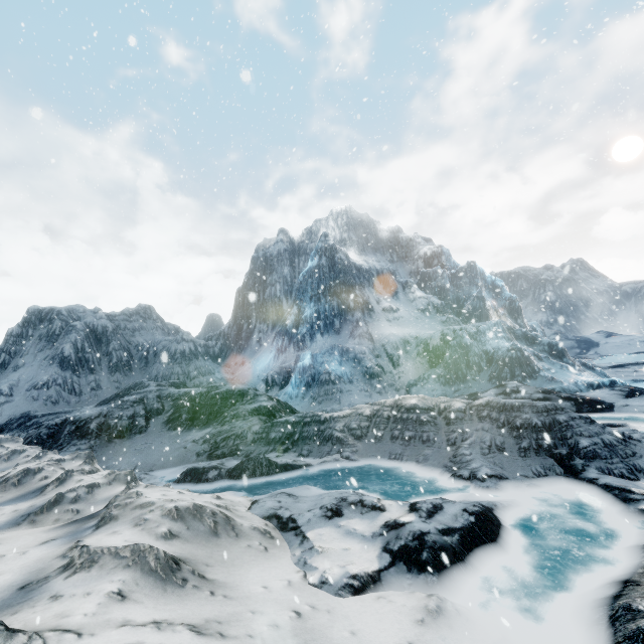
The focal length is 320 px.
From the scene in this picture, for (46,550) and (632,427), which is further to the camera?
(632,427)

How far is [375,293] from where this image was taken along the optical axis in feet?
129

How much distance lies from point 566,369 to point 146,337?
123ft

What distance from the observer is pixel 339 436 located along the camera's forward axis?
11852 mm

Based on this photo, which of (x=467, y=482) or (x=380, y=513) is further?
(x=467, y=482)

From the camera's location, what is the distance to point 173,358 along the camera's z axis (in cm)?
3109

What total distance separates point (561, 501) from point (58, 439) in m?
18.5

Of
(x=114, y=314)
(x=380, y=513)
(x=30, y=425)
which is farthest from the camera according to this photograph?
(x=114, y=314)

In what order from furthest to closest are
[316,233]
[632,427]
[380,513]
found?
[316,233] → [632,427] → [380,513]

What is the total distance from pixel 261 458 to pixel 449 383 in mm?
16673

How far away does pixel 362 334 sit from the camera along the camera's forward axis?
2836 cm

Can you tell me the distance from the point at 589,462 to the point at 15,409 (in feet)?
106

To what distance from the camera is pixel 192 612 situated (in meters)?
3.54

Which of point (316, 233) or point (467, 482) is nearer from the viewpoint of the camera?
point (467, 482)

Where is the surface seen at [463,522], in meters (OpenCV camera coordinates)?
(2.46, 3.50, 5.61)

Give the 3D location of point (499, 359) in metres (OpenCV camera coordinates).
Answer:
(12.03, 2.56, 21.81)

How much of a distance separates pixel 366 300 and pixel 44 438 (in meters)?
29.6

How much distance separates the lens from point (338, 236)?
165 ft

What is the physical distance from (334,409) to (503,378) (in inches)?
435

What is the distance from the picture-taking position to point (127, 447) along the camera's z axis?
13.6m

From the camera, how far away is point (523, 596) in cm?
452

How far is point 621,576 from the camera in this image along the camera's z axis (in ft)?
14.5

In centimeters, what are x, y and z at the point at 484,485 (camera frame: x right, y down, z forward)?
(381, 384, 755)
